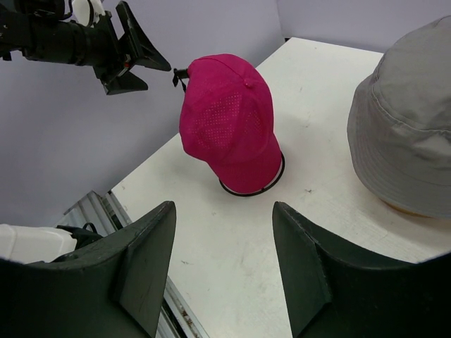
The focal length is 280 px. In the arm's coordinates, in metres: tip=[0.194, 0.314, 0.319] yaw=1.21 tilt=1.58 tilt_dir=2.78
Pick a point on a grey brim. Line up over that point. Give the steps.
Grey brim: pixel (421, 197)
Going straight down, the gripper lands at: (309, 325)
Gap right in the image ≈ 0.173 m
Gap up in the image ≈ 0.112 m
Image right, in the arm's axes = (cos(yaw), sin(yaw)) = (cos(1.21), sin(1.21)) = (0.353, 0.936)
Image up, in the arm's axes = (-sin(yaw), cos(yaw)) = (-0.936, 0.353)
Move = gap right · image right + gap up · image up = 0.173 · (0.353, 0.936) + 0.112 · (-0.936, 0.353) = (-0.044, 0.201) m
Target = tip + move = (0.194, 0.314) + (-0.044, 0.201) = (0.150, 0.515) m
Distance to move = √((-0.044)² + 0.201²) = 0.206 m
Lined up before moving (within 0.02 m)? 0.206 ≥ 0.02, so no
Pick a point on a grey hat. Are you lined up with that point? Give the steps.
Grey hat: pixel (399, 116)
Going straight down, the gripper lands at: (309, 325)
Gap right in the image ≈ 0.155 m
Gap up in the image ≈ 0.152 m
Image right, in the arm's axes = (cos(yaw), sin(yaw)) = (cos(1.21), sin(1.21)) = (0.353, 0.936)
Image up, in the arm's axes = (-sin(yaw), cos(yaw)) = (-0.936, 0.353)
Move = gap right · image right + gap up · image up = 0.155 · (0.353, 0.936) + 0.152 · (-0.936, 0.353) = (-0.088, 0.199) m
Target = tip + move = (0.194, 0.314) + (-0.088, 0.199) = (0.106, 0.513) m
Distance to move = √((-0.088)² + 0.199²) = 0.218 m
Lined up (within 0.02 m)? 0.218 ≥ 0.02, so no
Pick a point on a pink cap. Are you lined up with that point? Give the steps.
Pink cap: pixel (227, 114)
Going straight down, the gripper lands at: (309, 325)
Gap right in the image ≈ -0.040 m
Gap up in the image ≈ 0.241 m
Image right, in the arm's axes = (cos(yaw), sin(yaw)) = (cos(1.21), sin(1.21)) = (0.353, 0.936)
Image up, in the arm's axes = (-sin(yaw), cos(yaw)) = (-0.936, 0.353)
Move = gap right · image right + gap up · image up = -0.040 · (0.353, 0.936) + 0.241 · (-0.936, 0.353) = (-0.240, 0.048) m
Target = tip + move = (0.194, 0.314) + (-0.240, 0.048) = (-0.046, 0.362) m
Distance to move = √((-0.240)² + 0.048²) = 0.245 m
Lined up (within 0.02 m)? 0.245 ≥ 0.02, so no
